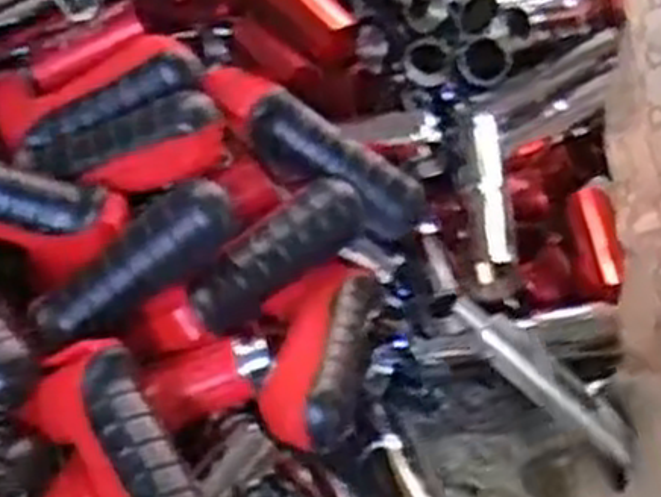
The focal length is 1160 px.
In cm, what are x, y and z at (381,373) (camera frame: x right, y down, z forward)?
(2.6, 6.3, 58.7)

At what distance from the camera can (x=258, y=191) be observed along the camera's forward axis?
0.571m

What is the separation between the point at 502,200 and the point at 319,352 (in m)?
0.136

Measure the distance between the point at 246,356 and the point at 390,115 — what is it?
0.609 feet

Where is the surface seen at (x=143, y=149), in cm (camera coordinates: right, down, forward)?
(-9.0, -4.7, 55.5)

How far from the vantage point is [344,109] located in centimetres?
64.3

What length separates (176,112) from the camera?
562mm

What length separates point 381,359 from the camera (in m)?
0.590

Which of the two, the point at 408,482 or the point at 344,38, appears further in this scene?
the point at 344,38

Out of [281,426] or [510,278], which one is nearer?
[281,426]

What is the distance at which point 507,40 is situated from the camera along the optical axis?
2.277 ft

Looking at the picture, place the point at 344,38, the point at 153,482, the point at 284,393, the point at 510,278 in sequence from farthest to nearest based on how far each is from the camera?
the point at 344,38, the point at 510,278, the point at 284,393, the point at 153,482

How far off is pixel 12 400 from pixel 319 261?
157 millimetres

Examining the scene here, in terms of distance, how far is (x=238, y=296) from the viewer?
0.543 meters

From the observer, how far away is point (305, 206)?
56.0 centimetres

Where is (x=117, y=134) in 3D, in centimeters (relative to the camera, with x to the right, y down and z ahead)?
(-10.3, -5.5, 56.3)

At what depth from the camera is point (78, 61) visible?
0.610 m

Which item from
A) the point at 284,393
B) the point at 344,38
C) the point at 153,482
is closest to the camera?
the point at 153,482

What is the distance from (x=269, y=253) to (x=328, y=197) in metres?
0.042

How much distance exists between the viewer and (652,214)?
1.799 feet

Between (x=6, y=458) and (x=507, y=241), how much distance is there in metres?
0.258

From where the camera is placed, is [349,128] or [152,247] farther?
[349,128]

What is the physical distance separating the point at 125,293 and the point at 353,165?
0.467 ft
